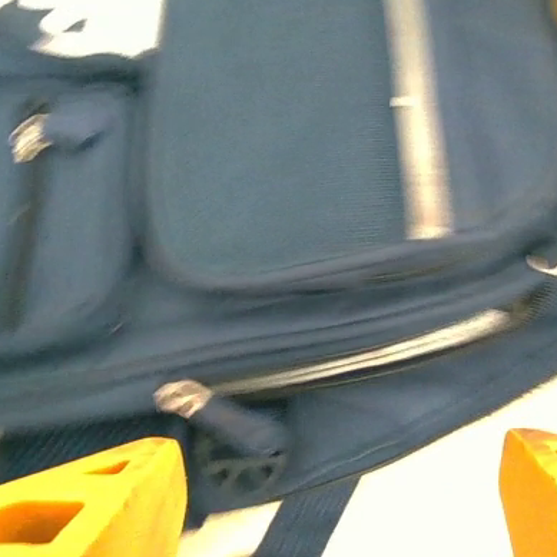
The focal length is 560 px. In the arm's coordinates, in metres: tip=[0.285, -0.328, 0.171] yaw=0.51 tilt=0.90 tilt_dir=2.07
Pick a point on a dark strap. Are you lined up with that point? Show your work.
Dark strap: pixel (297, 543)
Where the gripper would land if it went straight down: (330, 492)
Offset right in the image ≈ -0.013 m
Offset up in the image ≈ -0.018 m
Image right, in the arm's axes = (cos(yaw), sin(yaw)) = (cos(0.51), sin(0.51)) = (0.873, 0.488)
Image up, in the arm's axes = (-sin(yaw), cos(yaw)) = (-0.488, 0.873)
Move = offset right × image right + offset up × image up = -0.013 × (0.873, 0.488) + (-0.018) × (-0.488, 0.873) = (-0.003, -0.022) m
Goal = tip + move = (0.285, -0.328) + (-0.003, -0.022) = (0.282, -0.350) m
Distance to move = √((-0.003)² + (-0.022)²) = 0.022 m
Lined up (within 0.02 m)? 0.022 ≥ 0.02, so no
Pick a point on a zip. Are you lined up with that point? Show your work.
Zip: pixel (367, 358)
Where the gripper would land if it went straight down: (330, 492)
Offset right in the image ≈ 0.012 m
Offset up in the image ≈ 0.042 m
Image right, in the arm's axes = (cos(yaw), sin(yaw)) = (cos(0.51), sin(0.51)) = (0.873, 0.488)
Image up, in the arm's axes = (-sin(yaw), cos(yaw)) = (-0.488, 0.873)
Move = offset right × image right + offset up × image up = 0.012 × (0.873, 0.488) + 0.042 × (-0.488, 0.873) = (-0.010, 0.043) m
Goal = tip + move = (0.285, -0.328) + (-0.010, 0.043) = (0.275, -0.285) m
Distance to move = √((-0.010)² + 0.043²) = 0.044 m
Lined up (within 0.02 m)? 0.044 ≥ 0.02, so no
